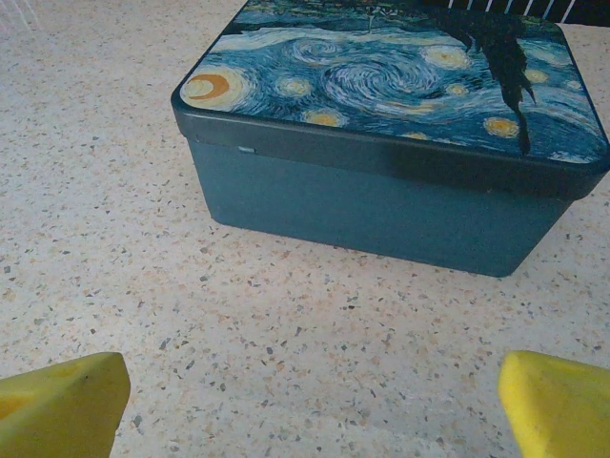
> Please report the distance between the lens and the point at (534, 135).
14.0 centimeters
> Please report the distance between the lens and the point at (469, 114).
14.7 centimeters
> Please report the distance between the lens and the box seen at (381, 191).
15.9 centimeters
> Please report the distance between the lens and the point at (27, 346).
16.6 centimeters
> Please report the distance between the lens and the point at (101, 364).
8.4 centimeters
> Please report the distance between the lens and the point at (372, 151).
14.3 centimeters
